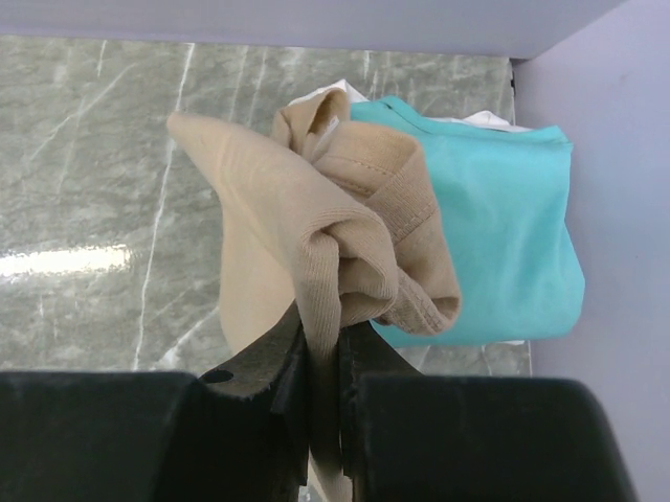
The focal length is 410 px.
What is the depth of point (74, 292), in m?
0.331
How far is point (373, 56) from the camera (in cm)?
40.1
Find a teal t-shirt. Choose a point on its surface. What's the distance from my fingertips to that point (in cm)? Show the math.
Where the fingertips would meet: pixel (328, 300), depth: about 14.9 cm
Teal t-shirt: pixel (500, 183), depth: about 35.4 cm
Forward = object depth - fingertip depth = 35.4 - 14.9 = 20.5 cm
Right of the fingertips: about 14.1 cm
Down from the fingertips: about -7.5 cm
Distance = sqrt(forward^2 + right^2 + down^2) = sqrt(20.5^2 + 14.1^2 + (-7.5)^2) = 26.0 cm
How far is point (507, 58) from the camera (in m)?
0.445
